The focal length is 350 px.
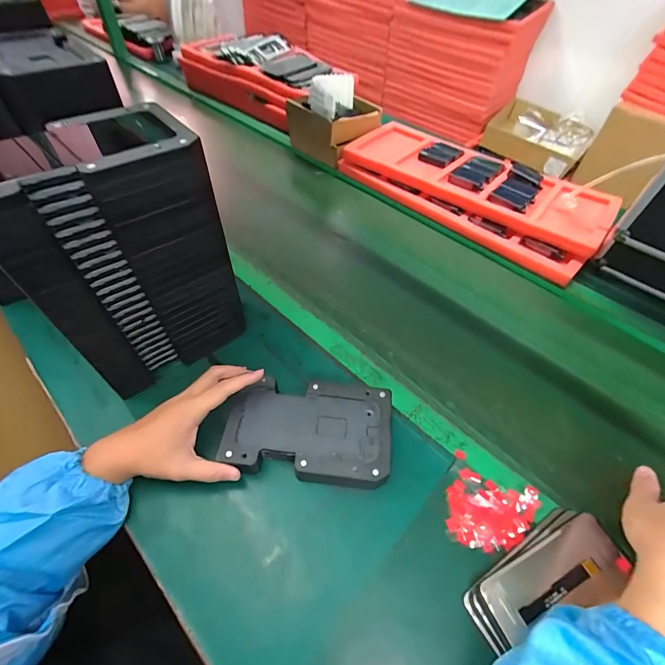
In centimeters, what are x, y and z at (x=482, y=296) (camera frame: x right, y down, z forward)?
(28.9, -6.9, 67.2)

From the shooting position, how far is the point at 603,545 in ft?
1.19

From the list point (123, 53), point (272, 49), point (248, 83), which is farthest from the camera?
point (123, 53)

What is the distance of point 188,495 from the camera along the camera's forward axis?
39.1 centimetres

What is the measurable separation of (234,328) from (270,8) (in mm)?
2573

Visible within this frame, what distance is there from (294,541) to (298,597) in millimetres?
47

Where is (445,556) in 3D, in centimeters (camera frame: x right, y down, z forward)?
(11.7, 23.1, 36.0)

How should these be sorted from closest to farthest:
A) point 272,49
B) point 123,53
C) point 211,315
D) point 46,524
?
point 46,524
point 211,315
point 272,49
point 123,53

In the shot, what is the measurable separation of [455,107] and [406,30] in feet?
1.45

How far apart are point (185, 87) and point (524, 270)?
1192mm

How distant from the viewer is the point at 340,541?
0.37 meters

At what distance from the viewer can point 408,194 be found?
79.3cm

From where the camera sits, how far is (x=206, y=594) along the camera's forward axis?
33.4cm

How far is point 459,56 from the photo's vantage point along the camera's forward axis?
1702 millimetres

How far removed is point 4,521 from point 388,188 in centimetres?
82.9

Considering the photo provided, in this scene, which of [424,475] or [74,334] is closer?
[74,334]

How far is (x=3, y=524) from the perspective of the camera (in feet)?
1.04

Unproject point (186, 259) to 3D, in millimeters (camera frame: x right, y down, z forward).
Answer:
(-164, -81, 391)

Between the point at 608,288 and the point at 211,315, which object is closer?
the point at 211,315

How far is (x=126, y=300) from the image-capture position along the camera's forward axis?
0.39 meters

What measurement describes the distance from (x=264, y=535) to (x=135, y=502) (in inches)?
5.70

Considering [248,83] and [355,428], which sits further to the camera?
[248,83]

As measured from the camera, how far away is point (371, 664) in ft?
1.04
